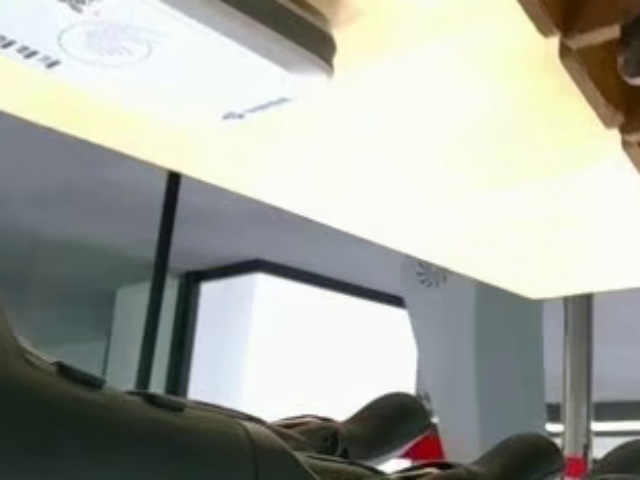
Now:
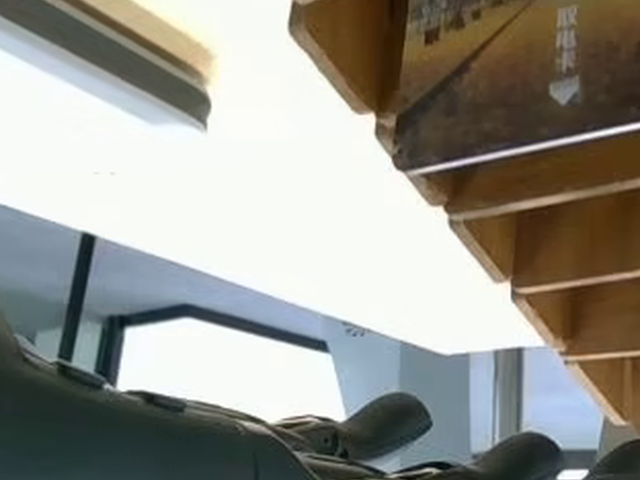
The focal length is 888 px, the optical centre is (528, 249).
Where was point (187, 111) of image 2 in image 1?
[320, 57]
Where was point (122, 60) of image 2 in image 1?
[258, 3]
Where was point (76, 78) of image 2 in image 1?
[219, 22]
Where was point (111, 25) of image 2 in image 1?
out of view
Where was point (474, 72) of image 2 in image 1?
out of view
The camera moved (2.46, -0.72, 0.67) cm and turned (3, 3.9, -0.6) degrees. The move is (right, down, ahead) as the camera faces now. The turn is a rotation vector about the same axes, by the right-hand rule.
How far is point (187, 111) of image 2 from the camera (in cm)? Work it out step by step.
In image 1: (320, 57)
Lens distortion: small
With the camera's turn undone = (320, 57) rotated by (-3, -3.9, 0.6) degrees = (259, 100)
Disparity in x = 259 − 187 = 72 px
Pixels from centre = 259 − 528 = -269 px
Depth = (focal length × move right − pixels from centre × move ahead) ÷ disparity = (888 × 2.46 − (-269) × 0.67) ÷ 72 = (2184.48 − (-180.23)) ÷ 72 = 2364.71 ÷ 72 = 32.8 cm
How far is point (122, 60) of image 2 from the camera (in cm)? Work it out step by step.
In image 1: (258, 3)
Lens distortion: small
With the camera's turn undone = (258, 3) rotated by (-3, -3.9, 0.6) degrees = (197, 44)
Disparity in x = 197 − 122 = 75 px
Pixels from centre = 197 − 528 = -331 px
Depth = (focal length × move right − pixels from centre × move ahead) ÷ disparity = (888 × 2.46 − (-331) × 0.67) ÷ 75 = (2184.48 − (-221.77)) ÷ 75 = 2406.25 ÷ 75 = 32.1 cm
